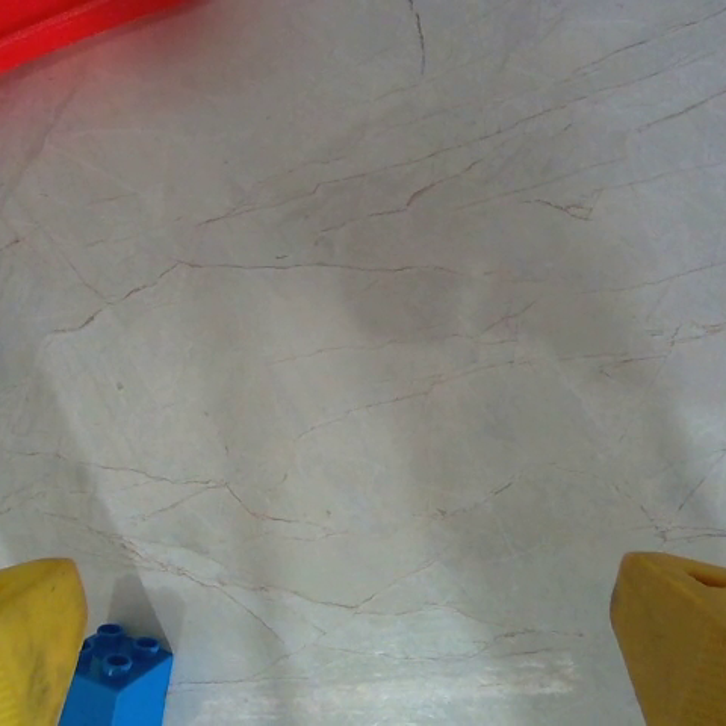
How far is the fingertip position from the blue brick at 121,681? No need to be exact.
~14 centimetres
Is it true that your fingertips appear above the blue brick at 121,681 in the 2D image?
yes
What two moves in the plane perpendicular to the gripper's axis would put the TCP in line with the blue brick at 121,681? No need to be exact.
left: 7 centimetres, then down: 11 centimetres
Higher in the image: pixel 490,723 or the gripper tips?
the gripper tips
